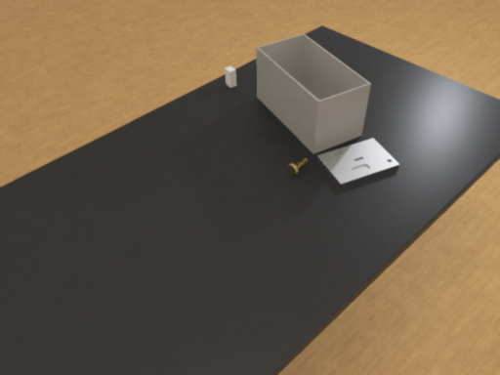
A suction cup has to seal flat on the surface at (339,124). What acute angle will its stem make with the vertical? about 90°
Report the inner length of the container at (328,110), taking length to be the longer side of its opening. about 28.9 cm
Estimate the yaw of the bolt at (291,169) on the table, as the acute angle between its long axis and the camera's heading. about 47°
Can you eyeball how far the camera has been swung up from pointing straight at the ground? about 45°
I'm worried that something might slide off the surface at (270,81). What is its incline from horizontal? about 90°
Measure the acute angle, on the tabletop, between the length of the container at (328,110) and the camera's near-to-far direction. about 27°
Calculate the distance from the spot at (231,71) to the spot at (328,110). about 39.1 cm
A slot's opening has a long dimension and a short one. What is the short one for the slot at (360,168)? about 2.2 cm
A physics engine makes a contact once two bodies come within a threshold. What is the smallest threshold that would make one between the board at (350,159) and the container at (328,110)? about 2.3 cm
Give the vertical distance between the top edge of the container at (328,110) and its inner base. about 15.4 cm
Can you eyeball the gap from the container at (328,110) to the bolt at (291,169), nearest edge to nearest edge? about 4.5 cm
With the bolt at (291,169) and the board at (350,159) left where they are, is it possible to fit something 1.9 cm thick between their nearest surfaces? yes
